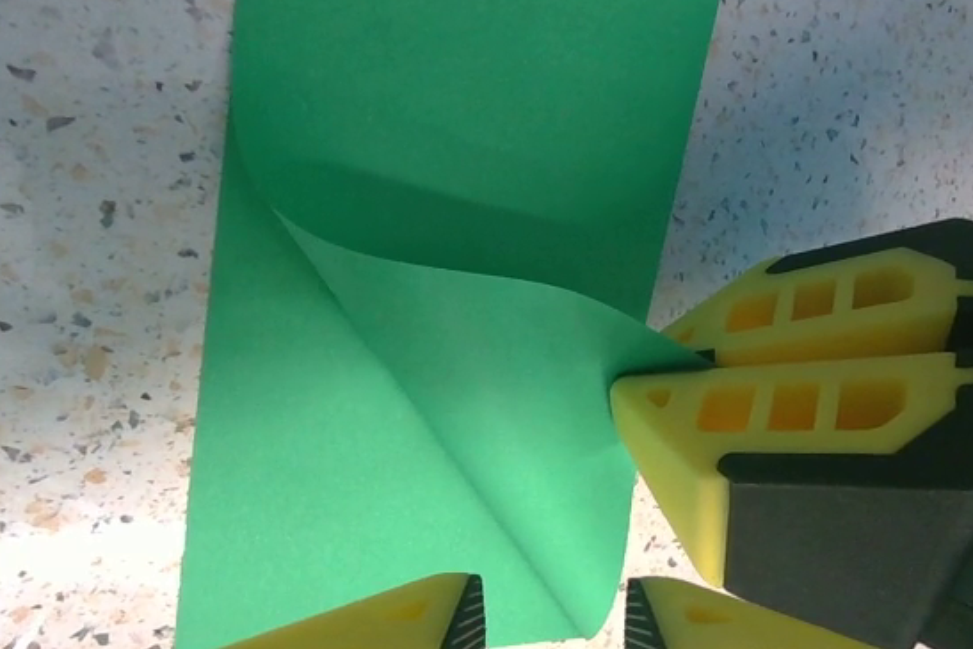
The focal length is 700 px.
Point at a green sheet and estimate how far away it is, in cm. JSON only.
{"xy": [461, 112], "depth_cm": 13.4}
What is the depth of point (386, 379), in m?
0.14
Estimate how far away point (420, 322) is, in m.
0.13
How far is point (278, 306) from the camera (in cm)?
12.6
